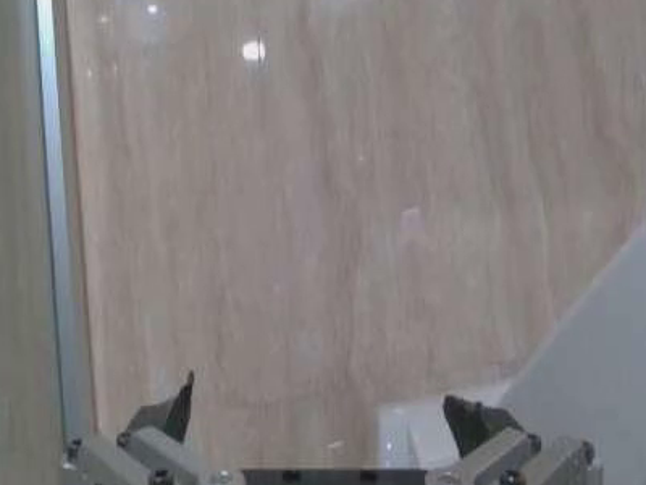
From the viewpoint of this photo, the spot at (84, 390) is 27 inches away.
In camera coordinates, the spot at (162, 83) has a depth of 31 inches.
From where the picture was taken, the spot at (454, 364) is about 29 inches away.
Seen from the camera, the spot at (244, 84) lies at a depth of 31 inches.
In this image, the depth of the spot at (496, 102) is roughly 31 inches.
